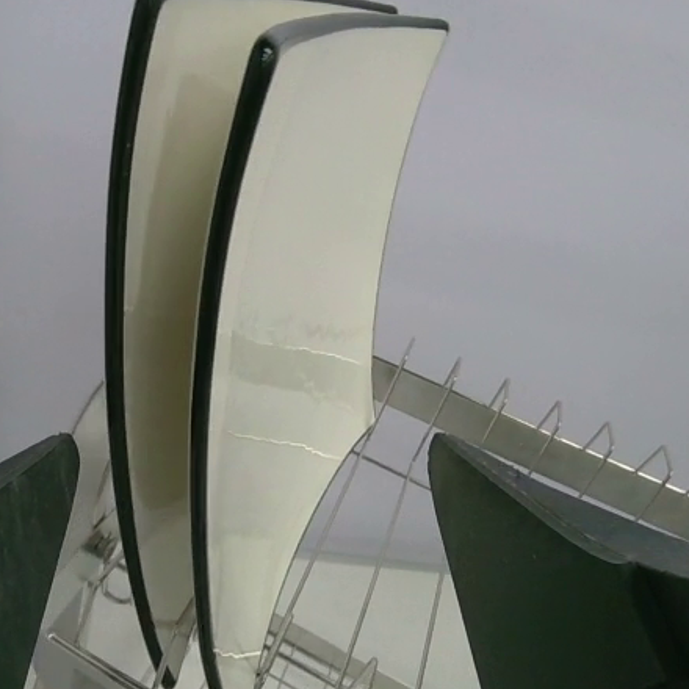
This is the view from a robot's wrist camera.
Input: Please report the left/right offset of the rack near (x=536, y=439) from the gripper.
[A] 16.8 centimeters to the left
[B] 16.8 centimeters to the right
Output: [B] 16.8 centimeters to the right
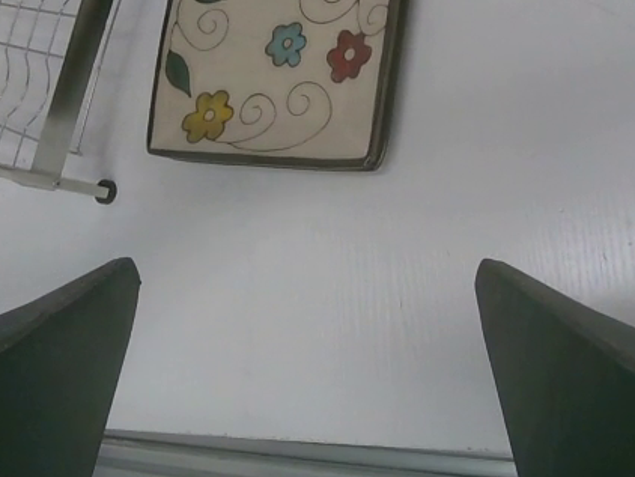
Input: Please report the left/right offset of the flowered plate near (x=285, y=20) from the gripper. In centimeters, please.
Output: 1.6 centimeters to the left
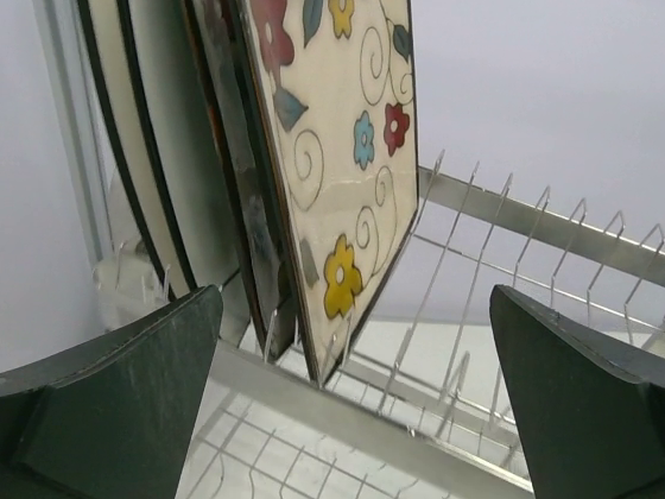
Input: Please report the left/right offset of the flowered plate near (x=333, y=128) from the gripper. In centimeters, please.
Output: 1.2 centimeters to the left
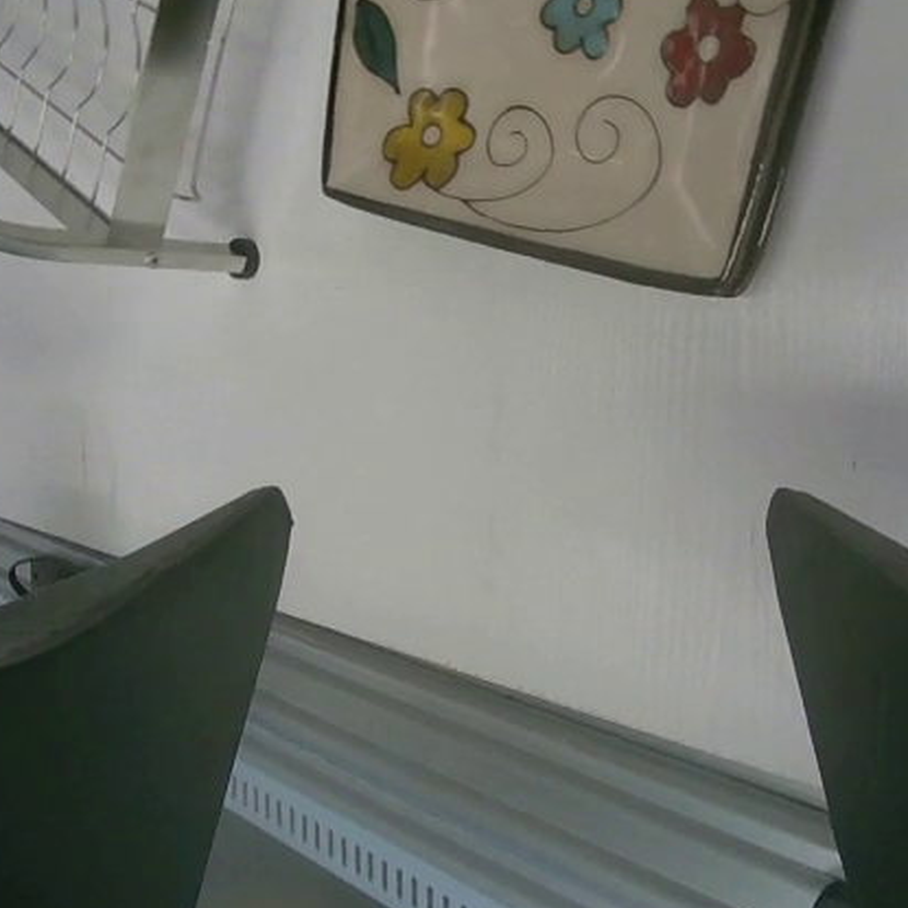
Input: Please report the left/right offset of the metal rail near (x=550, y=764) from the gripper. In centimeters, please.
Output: 1.0 centimeters to the right
